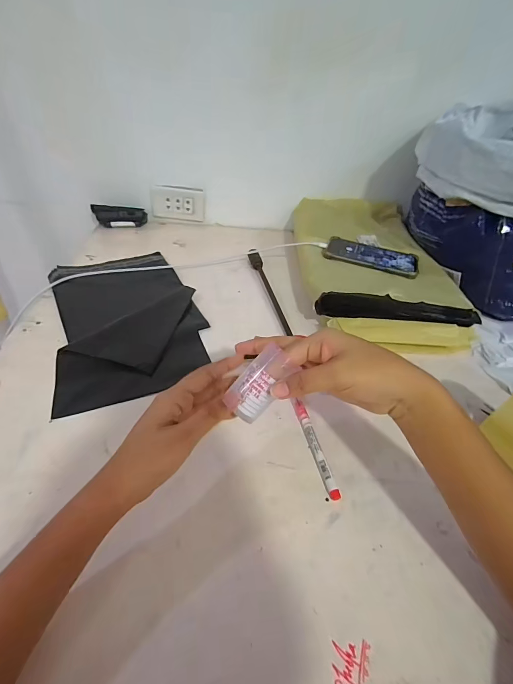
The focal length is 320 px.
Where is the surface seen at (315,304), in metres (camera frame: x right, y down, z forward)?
(0.095, -0.060, 0.508)

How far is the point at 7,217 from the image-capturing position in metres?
0.757

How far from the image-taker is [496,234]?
506mm

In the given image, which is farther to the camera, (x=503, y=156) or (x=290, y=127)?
(x=290, y=127)

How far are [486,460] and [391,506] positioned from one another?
4.84 inches

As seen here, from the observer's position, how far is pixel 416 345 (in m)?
0.508

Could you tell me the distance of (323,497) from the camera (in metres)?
0.327

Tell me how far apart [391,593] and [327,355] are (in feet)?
0.704

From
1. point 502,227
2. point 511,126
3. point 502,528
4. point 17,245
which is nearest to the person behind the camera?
point 502,528

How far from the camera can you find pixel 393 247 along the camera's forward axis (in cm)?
67.5

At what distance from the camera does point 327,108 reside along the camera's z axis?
613mm

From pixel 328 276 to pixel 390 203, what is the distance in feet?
1.227

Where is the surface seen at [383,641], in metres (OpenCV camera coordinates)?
(0.100, 0.236, 0.250)

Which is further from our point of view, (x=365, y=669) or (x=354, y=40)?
(x=354, y=40)

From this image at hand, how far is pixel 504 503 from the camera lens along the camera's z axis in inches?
9.17

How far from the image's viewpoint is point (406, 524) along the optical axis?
31.3cm

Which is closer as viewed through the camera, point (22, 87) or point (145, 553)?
point (145, 553)

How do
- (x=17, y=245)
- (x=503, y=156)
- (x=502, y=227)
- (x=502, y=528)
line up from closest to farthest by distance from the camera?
1. (x=502, y=528)
2. (x=503, y=156)
3. (x=502, y=227)
4. (x=17, y=245)

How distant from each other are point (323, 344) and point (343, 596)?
0.699 ft

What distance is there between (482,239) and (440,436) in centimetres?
43.9

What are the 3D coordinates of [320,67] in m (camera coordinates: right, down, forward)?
(0.118, -0.510, 0.590)

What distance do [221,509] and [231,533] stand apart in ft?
0.077

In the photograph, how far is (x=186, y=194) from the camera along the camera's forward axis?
0.749 meters
